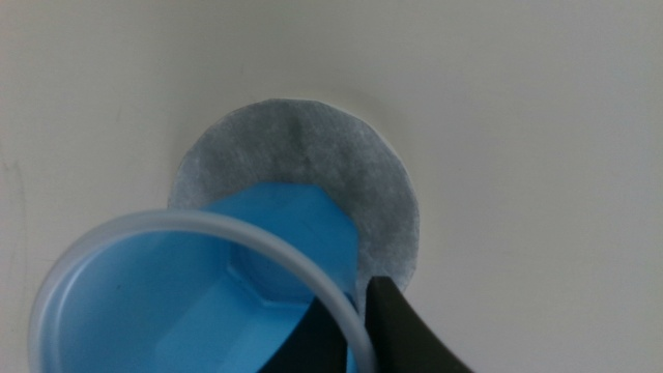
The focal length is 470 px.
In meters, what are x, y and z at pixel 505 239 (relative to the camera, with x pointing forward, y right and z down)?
(0.151, 0.056, 0.018)

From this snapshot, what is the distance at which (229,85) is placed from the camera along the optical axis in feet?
0.51

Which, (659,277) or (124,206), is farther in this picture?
(124,206)

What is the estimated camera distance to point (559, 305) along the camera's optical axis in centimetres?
15.3

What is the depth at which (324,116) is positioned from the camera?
0.489 feet

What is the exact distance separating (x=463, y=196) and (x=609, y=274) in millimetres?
52

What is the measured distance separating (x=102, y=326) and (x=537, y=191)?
13.6 centimetres

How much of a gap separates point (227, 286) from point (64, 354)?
1.94 inches

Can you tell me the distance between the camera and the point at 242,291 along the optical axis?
158mm

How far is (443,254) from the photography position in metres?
0.15

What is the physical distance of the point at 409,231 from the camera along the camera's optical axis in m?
0.15

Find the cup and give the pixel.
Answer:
[156, 222]

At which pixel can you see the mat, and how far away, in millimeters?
(301, 146), 152 millimeters

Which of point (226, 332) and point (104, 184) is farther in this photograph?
point (104, 184)

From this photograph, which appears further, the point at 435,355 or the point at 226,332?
the point at 226,332

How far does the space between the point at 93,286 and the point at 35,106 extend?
76mm

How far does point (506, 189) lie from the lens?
5.81 inches

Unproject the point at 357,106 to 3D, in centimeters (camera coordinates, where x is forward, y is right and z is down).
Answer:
(14.9, 0.8, -2.5)

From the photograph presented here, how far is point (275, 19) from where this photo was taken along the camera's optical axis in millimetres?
150
